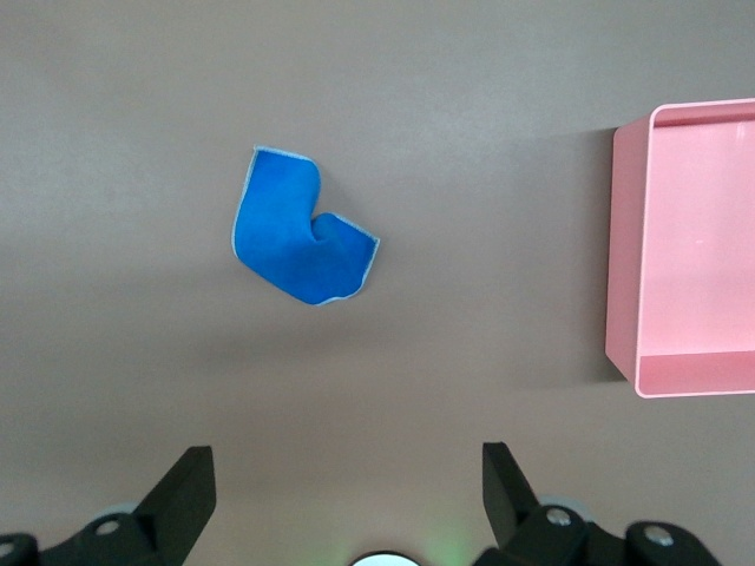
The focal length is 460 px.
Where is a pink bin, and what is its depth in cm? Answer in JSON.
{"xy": [680, 329], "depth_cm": 59.8}
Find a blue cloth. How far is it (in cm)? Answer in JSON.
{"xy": [315, 260], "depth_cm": 54.2}
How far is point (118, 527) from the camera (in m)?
0.104
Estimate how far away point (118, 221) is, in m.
0.603
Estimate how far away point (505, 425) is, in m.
0.643
